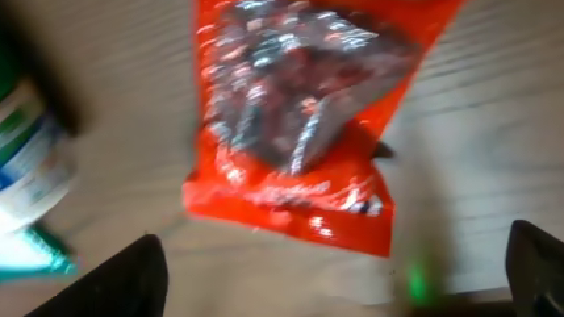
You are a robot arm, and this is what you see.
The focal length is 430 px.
wrist frame vert delta from the gripper's centerline to the red snack bag at (x=322, y=19) (millimetres; positive means up): 37
remaining end effector advance to the red snack bag at (x=322, y=19) (millimetres): 83
